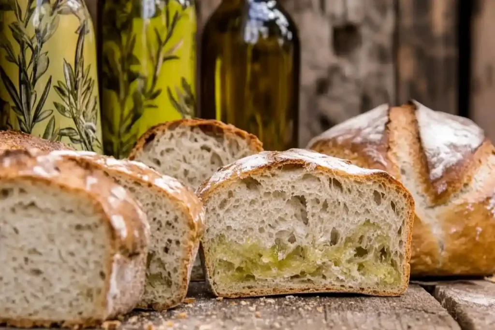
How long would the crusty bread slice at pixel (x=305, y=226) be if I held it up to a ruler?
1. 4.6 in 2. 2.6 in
1.
